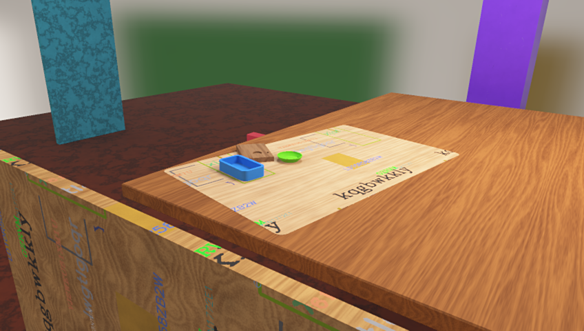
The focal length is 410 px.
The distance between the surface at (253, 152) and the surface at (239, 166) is 3 inches.
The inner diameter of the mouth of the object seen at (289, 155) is 2 inches.
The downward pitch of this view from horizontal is 20 deg.
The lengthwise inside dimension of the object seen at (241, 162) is 3 inches.
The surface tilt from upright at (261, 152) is 86 deg.
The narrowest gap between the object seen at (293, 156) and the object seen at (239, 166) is 3 inches.
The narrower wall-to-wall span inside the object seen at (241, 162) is 2 inches.
